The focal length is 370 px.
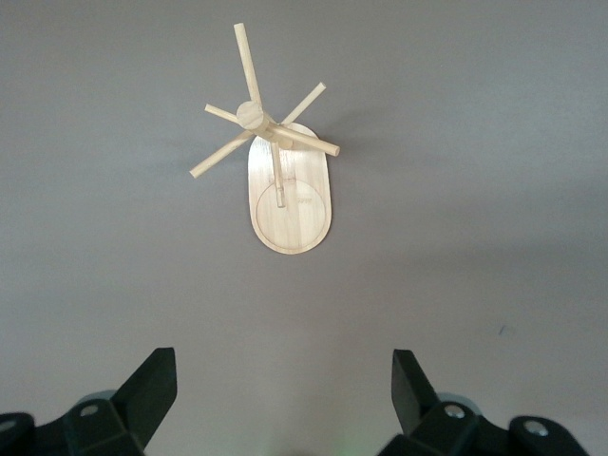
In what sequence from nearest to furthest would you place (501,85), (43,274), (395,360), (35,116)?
(395,360)
(501,85)
(35,116)
(43,274)

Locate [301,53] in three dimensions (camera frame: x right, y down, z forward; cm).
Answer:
(-0.9, -29.0, 59.6)

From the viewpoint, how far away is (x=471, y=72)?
585 mm

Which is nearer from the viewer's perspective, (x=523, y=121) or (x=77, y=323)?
(x=523, y=121)

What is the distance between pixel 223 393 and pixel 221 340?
0.355 ft

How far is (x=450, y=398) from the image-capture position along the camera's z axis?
2.201ft

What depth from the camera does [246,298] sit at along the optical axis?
665mm

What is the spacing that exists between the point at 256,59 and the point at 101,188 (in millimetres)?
353

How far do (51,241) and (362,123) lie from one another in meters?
0.595

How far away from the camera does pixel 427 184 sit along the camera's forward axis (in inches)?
24.23

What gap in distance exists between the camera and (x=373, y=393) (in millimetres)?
680

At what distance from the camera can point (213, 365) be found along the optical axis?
0.689m

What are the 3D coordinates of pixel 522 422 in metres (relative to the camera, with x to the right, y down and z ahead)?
(0.059, 0.052, 0.100)

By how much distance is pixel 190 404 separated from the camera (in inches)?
27.75

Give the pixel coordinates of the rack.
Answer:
(285,190)

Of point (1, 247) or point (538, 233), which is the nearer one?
point (538, 233)

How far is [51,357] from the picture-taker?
704 millimetres

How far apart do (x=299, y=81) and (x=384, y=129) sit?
0.525 ft
